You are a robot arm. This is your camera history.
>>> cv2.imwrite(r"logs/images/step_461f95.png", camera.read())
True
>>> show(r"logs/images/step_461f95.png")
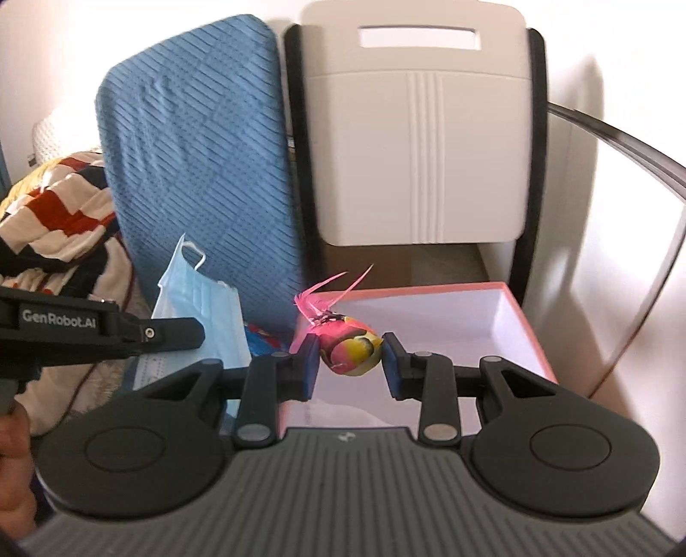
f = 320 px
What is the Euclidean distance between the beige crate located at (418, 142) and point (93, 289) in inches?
23.0 in
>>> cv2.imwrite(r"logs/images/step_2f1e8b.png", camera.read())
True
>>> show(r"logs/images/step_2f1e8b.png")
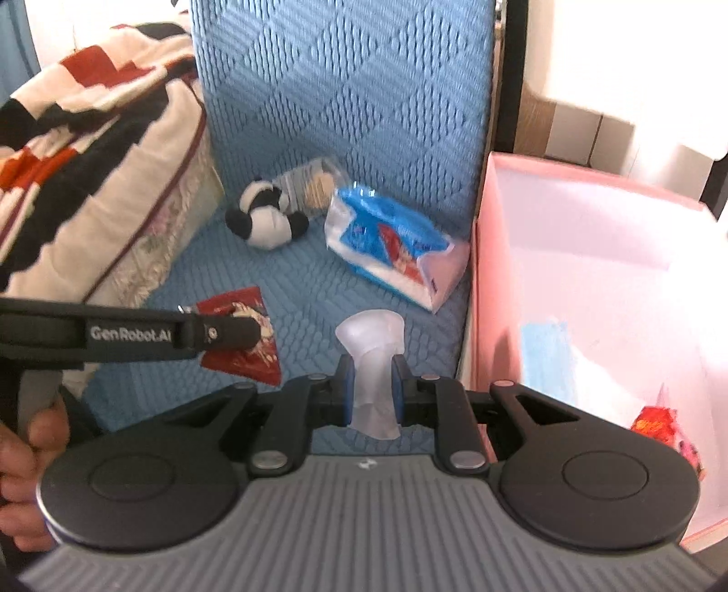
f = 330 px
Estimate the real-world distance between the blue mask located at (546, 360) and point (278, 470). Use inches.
9.9 in
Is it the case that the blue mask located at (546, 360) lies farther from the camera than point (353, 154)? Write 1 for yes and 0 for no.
0
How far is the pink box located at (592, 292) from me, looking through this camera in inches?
12.5 in
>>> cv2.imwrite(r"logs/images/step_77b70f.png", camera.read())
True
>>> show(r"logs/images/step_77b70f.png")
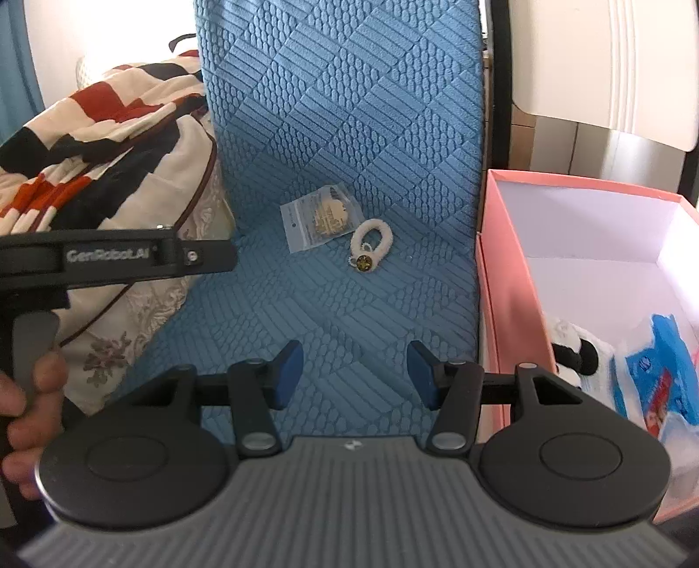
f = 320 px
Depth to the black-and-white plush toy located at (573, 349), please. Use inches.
8.5 in
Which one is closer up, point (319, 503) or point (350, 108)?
point (319, 503)
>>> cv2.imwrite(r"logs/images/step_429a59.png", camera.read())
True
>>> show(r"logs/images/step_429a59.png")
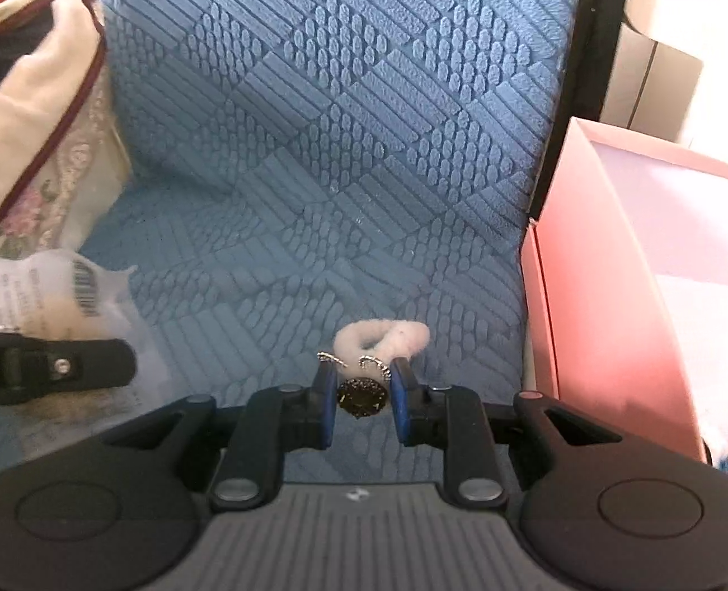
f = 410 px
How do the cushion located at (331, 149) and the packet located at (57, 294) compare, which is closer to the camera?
the packet
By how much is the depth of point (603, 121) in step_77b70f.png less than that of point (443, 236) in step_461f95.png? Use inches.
6.5 in
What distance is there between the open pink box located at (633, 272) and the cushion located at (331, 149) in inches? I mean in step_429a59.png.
9.1 in
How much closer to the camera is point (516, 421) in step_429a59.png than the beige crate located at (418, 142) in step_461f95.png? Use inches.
11.1 in
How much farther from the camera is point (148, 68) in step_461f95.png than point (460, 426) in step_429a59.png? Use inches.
10.1 in
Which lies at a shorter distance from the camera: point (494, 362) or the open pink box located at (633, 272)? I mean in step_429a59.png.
the open pink box located at (633, 272)
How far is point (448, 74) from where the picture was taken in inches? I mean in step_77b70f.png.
11.0 in
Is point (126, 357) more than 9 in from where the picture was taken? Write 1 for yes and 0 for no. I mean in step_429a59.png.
0
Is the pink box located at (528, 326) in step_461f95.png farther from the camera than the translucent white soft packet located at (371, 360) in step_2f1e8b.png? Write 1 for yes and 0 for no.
1
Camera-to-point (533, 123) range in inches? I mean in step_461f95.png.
13.1 in
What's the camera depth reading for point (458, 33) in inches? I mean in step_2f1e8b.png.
9.4 in
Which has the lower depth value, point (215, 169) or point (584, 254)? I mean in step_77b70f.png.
point (584, 254)
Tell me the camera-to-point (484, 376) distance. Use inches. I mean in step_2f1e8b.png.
8.5 in
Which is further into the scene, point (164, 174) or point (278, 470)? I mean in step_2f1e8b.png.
point (164, 174)
